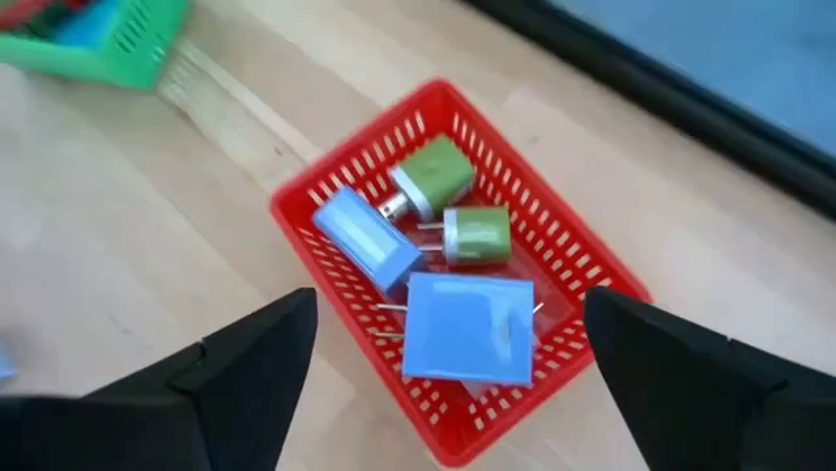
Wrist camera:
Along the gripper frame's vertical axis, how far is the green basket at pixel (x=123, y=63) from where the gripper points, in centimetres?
6.4 cm up
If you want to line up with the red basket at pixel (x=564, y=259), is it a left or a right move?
right
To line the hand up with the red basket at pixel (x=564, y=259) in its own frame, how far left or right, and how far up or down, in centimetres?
6.5 cm right, 3.3 cm down
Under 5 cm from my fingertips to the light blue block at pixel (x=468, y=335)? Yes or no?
no
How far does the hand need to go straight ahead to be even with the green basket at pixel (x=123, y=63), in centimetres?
21.0 cm
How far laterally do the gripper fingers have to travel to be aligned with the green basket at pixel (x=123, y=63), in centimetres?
20.9 cm left
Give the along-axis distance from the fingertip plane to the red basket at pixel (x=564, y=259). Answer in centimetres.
10.3 cm
